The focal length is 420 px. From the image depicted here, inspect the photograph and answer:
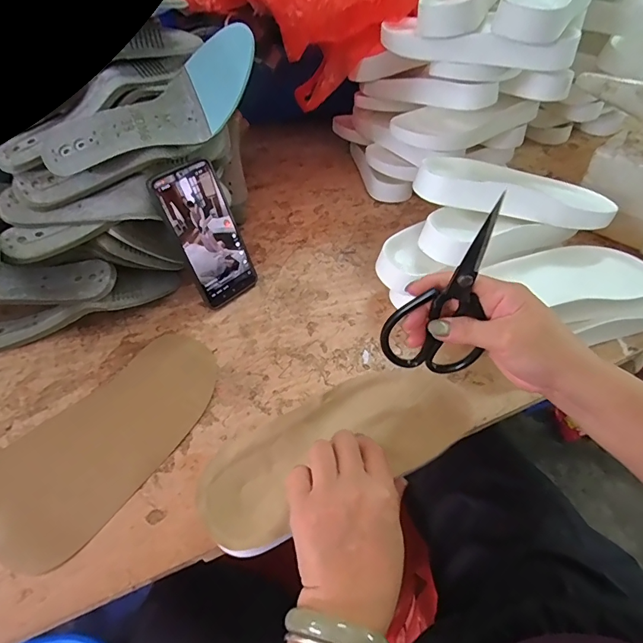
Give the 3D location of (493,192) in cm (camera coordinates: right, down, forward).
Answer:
(19.9, -14.9, 48.3)

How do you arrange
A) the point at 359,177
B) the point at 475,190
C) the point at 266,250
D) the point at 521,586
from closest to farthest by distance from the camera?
the point at 521,586, the point at 475,190, the point at 266,250, the point at 359,177

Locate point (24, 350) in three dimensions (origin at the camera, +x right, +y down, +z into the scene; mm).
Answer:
(-338, 33, 476)

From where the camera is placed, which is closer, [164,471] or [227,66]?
[164,471]

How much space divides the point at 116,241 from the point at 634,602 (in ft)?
2.172

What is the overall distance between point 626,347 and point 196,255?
503 millimetres

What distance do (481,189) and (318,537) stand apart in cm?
40.6

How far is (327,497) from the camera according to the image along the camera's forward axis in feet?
0.966

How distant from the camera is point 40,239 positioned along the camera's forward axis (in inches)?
17.51

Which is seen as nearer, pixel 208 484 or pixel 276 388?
pixel 208 484

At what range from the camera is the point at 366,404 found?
395 mm

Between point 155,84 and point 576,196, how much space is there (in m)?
0.516

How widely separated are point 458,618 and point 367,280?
0.378 m

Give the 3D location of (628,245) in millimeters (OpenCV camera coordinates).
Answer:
(442, -110, 603)

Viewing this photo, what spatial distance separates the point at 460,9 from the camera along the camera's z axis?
0.496 m

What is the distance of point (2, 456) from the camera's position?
15.58 inches

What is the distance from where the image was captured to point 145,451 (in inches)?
15.82

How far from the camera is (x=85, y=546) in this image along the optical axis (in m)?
0.341

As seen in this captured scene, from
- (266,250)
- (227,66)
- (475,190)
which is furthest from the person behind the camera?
(266,250)

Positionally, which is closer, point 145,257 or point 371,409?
point 371,409

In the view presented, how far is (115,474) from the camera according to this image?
1.274ft

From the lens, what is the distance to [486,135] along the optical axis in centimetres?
61.9

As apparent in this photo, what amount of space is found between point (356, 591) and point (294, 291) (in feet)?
1.148
